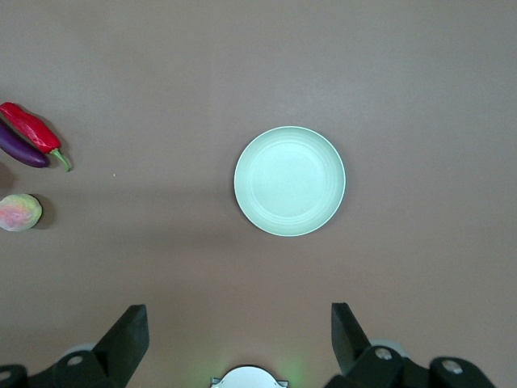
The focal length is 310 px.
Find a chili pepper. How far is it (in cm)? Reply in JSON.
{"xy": [27, 124], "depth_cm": 61.2}
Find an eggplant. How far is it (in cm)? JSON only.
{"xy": [13, 145], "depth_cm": 61.3}
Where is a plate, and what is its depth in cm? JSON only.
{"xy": [289, 179], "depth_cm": 64.9}
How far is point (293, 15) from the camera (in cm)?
60.2
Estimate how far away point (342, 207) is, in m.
0.66
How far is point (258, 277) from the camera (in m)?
0.69
